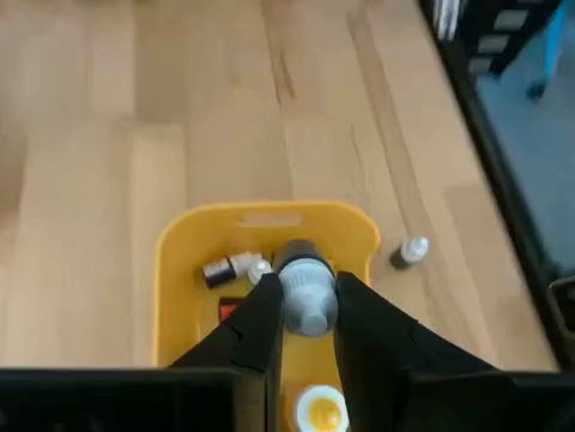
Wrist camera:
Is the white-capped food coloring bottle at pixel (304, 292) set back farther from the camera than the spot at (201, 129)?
no
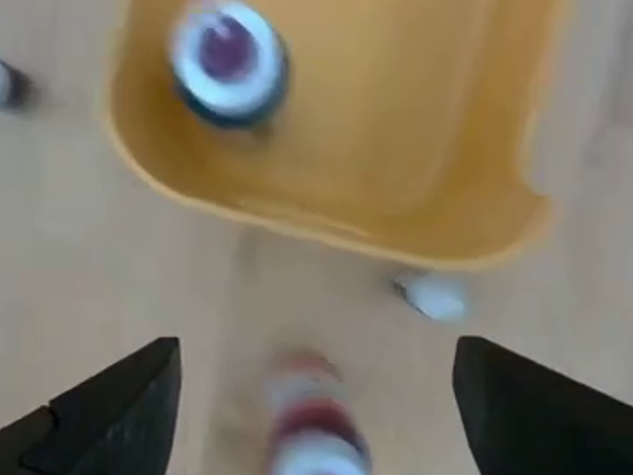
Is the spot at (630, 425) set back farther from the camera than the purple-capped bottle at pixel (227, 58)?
no
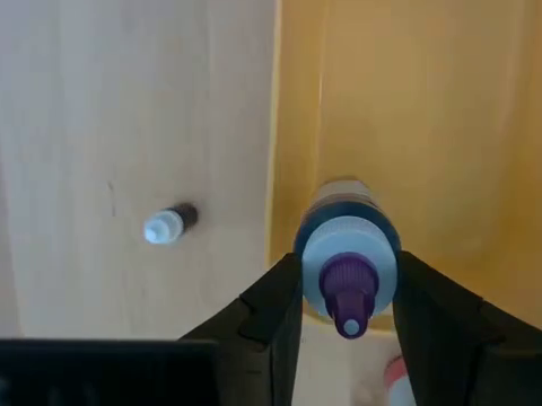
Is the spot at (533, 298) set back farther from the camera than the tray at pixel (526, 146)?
no
